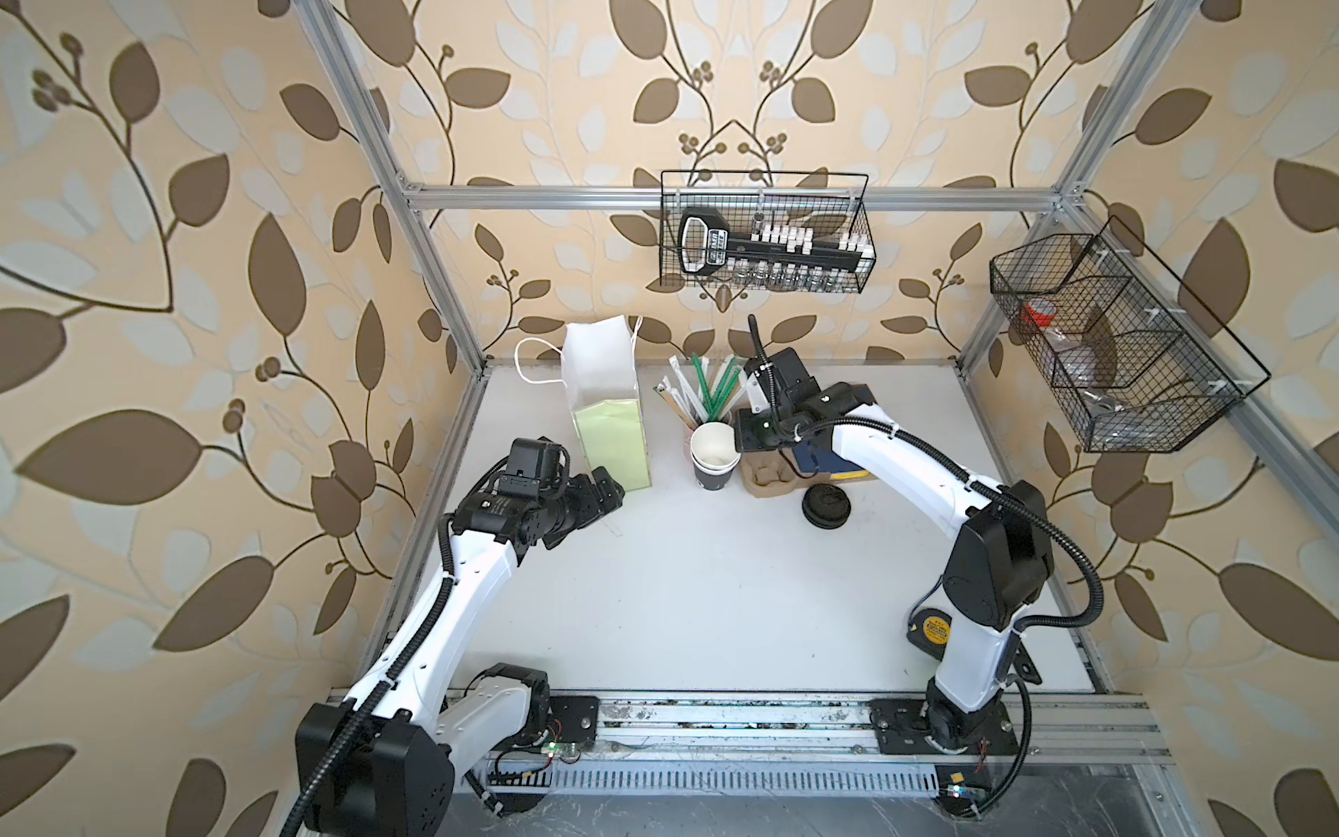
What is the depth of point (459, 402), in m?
1.220
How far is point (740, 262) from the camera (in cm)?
88.4
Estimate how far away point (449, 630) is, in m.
0.454
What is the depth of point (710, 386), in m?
0.980
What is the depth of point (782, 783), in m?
0.714
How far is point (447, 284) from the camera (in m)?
1.088
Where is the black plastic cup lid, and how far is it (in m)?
(825, 506), 0.963 m
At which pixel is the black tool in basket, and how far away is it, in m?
(706, 247), 0.861 m
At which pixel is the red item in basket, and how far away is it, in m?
(1035, 310), 0.878 m
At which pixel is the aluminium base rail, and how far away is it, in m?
(600, 743), 0.739 m
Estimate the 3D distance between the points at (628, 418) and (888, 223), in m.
0.625
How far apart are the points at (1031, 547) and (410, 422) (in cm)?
102.3
